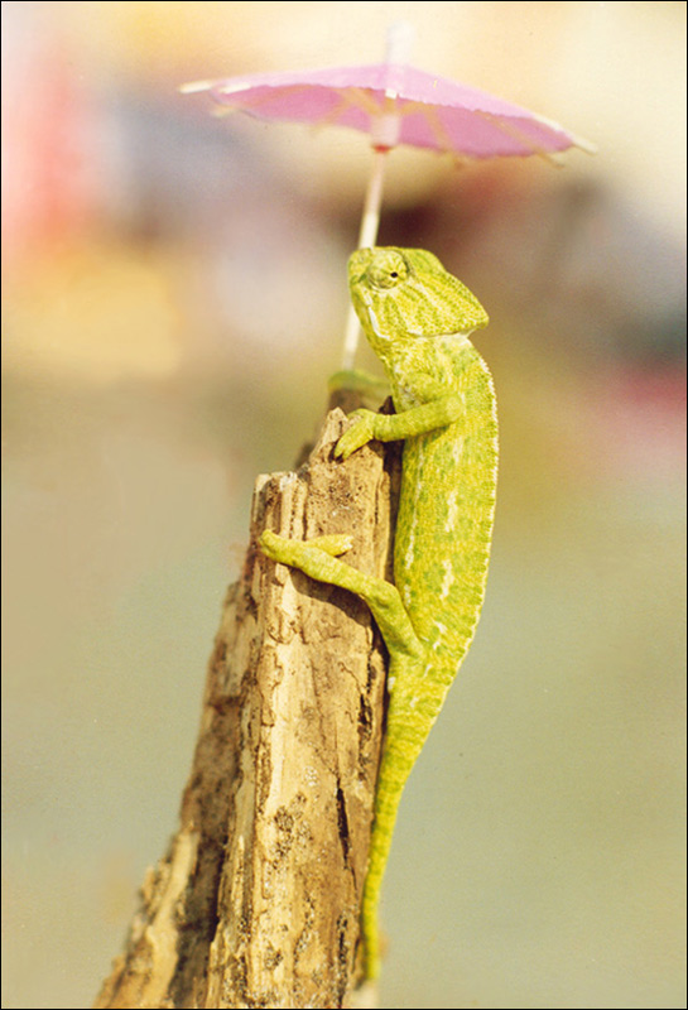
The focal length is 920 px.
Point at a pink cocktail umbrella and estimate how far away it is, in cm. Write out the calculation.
Position in the image: (394, 119)
Endpoints: (182, 89), (591, 145)
Span in pixels = √((591 - 182)² + (145 - 89)²) = 413 px
Real span ≈ 10.0 cm
Distance = focal length × real span / span in pixels = 920 × 10.0 / 413 = 22.3 cm
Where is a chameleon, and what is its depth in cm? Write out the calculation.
Position in the image: (427, 509)
Endpoints: (376, 974), (432, 256)
Span in pixels = √((432 - 376)² + (974 - 256)²) = 720 px
Real span ≈ 14.4 cm
Distance = focal length × real span / span in pixels = 920 × 14.4 / 720 = 18.4 cm
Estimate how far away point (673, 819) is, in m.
0.283
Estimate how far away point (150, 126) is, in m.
0.254
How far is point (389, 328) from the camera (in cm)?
18.5
